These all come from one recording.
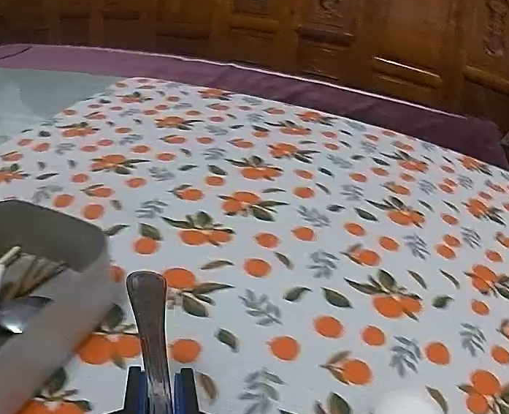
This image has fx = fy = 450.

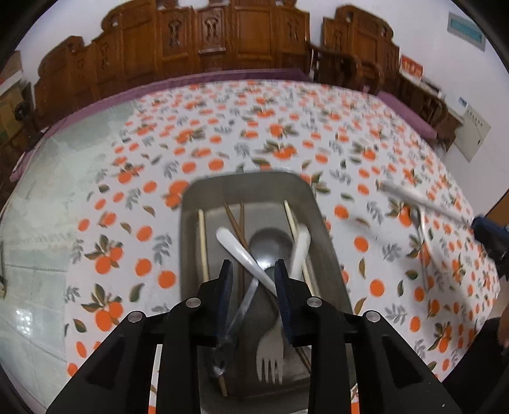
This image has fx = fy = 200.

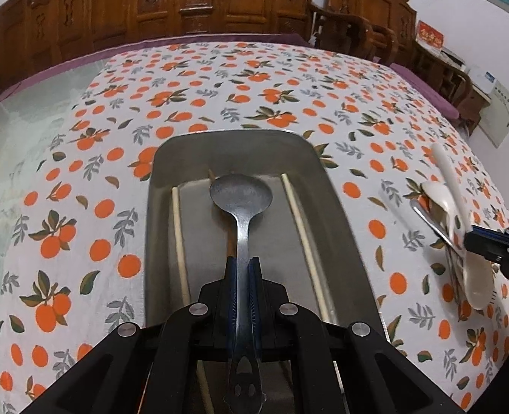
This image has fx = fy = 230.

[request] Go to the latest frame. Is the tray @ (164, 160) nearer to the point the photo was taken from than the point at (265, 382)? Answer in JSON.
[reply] {"value": false}
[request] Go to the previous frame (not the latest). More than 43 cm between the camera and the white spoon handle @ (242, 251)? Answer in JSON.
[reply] {"value": false}
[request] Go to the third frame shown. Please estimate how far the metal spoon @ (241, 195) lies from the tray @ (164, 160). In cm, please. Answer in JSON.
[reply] {"value_cm": 6.6}
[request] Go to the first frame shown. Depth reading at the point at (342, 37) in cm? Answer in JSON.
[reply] {"value_cm": 123.7}
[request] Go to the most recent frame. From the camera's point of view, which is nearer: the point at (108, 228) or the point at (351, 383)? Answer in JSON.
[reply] {"value": "point at (351, 383)"}
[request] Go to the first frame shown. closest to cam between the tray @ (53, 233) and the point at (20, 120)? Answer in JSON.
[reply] {"value": "tray @ (53, 233)"}
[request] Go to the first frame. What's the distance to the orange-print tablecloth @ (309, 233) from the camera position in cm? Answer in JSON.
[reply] {"value_cm": 41.2}
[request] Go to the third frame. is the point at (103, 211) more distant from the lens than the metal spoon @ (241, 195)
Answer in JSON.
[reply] {"value": true}
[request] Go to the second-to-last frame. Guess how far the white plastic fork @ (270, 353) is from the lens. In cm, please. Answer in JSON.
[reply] {"value_cm": 14.3}
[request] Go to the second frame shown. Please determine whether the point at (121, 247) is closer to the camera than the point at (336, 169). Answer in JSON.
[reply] {"value": true}
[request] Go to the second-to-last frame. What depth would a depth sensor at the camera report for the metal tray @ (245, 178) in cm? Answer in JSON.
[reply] {"value_cm": 19.6}
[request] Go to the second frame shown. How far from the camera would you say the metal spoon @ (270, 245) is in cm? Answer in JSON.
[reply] {"value_cm": 20.2}
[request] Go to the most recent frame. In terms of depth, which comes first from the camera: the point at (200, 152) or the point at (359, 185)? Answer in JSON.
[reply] {"value": "point at (200, 152)"}
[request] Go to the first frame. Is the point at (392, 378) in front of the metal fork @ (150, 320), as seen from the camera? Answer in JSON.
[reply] {"value": false}
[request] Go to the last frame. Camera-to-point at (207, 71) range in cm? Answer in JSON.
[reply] {"value_cm": 35.6}
